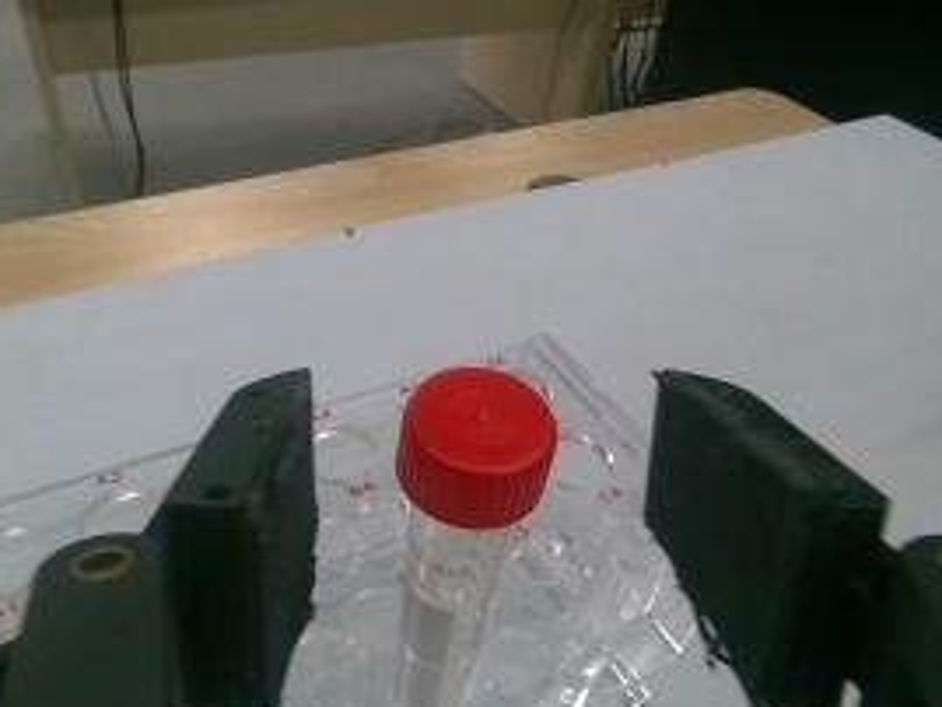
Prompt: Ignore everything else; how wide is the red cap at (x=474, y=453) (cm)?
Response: 2.0 centimeters

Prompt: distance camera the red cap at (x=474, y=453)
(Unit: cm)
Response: 9.7 centimeters

